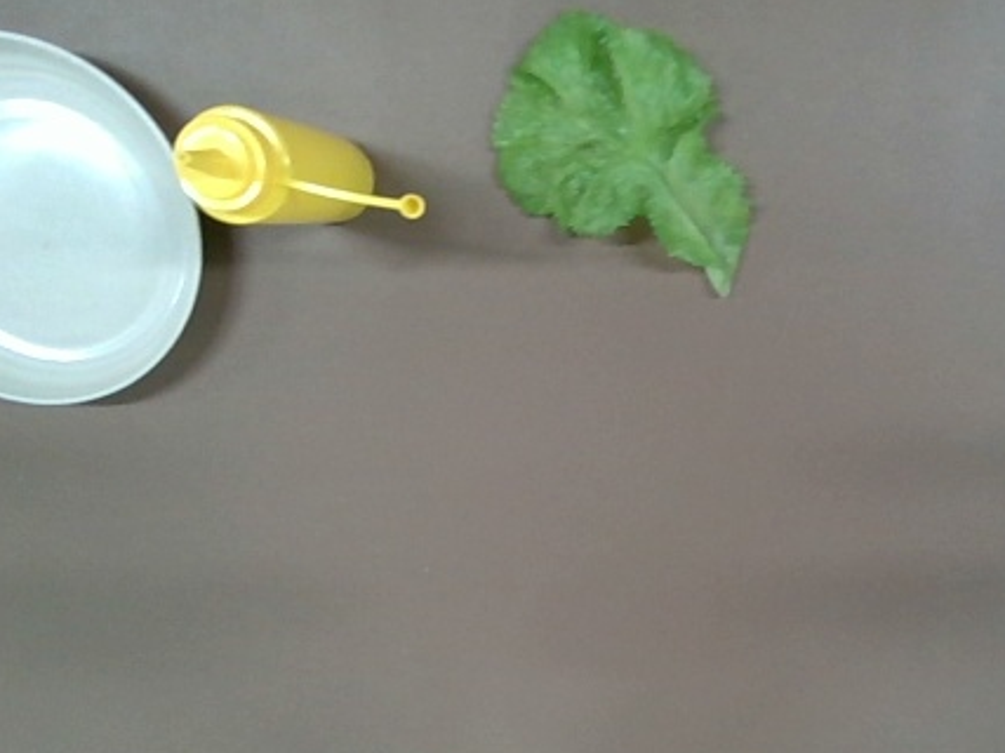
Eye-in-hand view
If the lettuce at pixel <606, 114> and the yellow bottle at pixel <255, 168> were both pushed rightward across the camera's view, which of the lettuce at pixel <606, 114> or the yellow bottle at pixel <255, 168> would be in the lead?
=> The lettuce
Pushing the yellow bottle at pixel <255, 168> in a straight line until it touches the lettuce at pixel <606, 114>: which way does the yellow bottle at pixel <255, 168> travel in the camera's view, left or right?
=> Right
